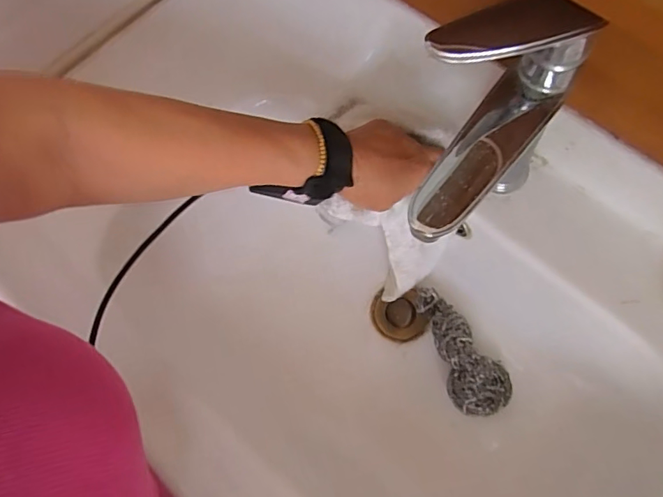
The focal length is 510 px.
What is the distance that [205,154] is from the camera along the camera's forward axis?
34.5cm

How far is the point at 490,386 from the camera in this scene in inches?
19.76

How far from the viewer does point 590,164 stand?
0.457 meters

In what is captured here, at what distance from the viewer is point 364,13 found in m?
0.518

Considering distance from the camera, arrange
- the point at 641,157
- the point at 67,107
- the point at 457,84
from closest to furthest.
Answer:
the point at 67,107, the point at 641,157, the point at 457,84

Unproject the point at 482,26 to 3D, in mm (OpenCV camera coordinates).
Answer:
(96, -140, 318)

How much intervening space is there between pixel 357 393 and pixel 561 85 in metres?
0.345

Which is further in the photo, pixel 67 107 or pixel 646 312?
pixel 646 312

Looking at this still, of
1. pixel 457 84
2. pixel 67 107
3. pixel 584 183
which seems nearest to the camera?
pixel 67 107

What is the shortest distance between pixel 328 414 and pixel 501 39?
0.369 metres

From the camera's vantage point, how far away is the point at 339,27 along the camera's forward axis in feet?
1.752

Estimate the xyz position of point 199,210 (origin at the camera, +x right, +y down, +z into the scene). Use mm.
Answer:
(-146, -41, 570)

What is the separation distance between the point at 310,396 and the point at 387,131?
27.2 cm

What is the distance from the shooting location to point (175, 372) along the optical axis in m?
0.451

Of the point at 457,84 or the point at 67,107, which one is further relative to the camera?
the point at 457,84

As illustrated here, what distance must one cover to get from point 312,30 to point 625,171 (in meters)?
0.340

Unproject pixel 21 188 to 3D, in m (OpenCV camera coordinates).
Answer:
(-0.169, -0.033, 0.284)

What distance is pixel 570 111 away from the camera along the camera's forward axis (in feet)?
1.434

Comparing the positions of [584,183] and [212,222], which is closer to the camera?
[584,183]

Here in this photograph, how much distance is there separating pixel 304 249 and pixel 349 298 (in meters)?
0.078

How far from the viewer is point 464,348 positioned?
0.504 meters

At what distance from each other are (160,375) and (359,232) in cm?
27.0

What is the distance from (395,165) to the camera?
1.376 ft
